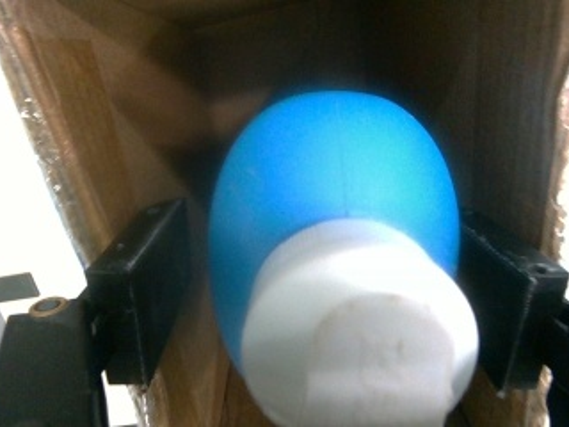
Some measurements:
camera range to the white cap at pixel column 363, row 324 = 0.05 metres
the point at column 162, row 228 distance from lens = 0.08 metres
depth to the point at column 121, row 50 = 0.09 metres
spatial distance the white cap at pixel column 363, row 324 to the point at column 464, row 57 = 0.08 metres
